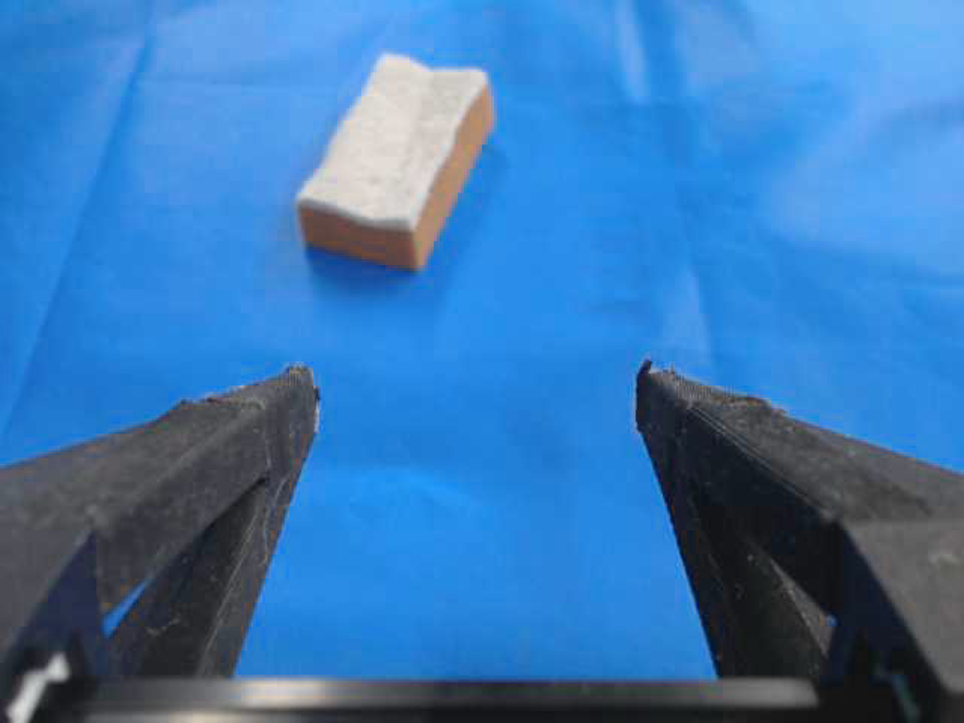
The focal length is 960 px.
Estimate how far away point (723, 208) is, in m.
0.438
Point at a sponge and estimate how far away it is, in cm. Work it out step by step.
Position in the image: (377, 202)
Opposite edges: (337, 129), (460, 190)
Size in pixels = √((460 − 337)² + (190 − 129)²) = 137 px
Actual size ≈ 6.2 cm
Depth = focal length × actual size ÷ size in pixels = 960 × 6.2 ÷ 137 = 43.4 cm
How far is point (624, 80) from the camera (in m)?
0.496
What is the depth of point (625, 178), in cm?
45.2
